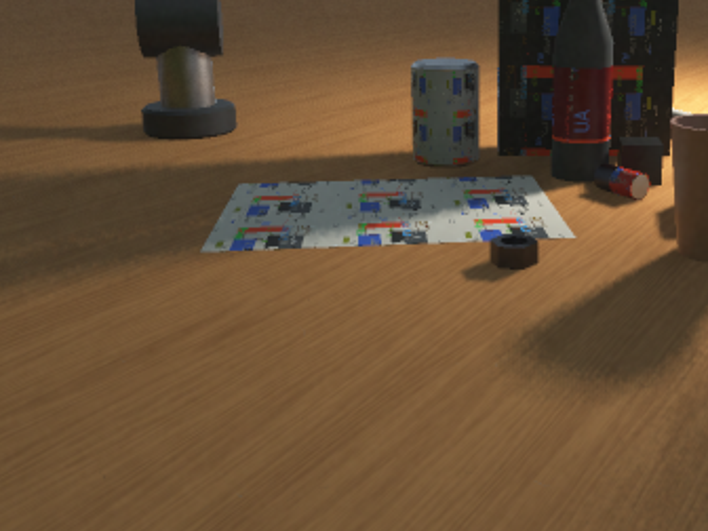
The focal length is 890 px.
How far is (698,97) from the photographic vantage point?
4.390ft

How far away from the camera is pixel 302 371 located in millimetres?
508

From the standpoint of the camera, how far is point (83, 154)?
1065 millimetres

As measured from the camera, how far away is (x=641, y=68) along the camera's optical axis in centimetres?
93.4

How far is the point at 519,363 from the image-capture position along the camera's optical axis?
49.9 centimetres

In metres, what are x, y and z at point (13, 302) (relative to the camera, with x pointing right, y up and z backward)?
(-0.220, -0.022, -0.634)

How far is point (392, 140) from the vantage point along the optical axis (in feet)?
3.59

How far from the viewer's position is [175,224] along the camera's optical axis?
2.587 feet

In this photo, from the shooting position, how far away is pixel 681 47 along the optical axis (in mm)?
2049

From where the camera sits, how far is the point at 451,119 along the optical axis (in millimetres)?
924
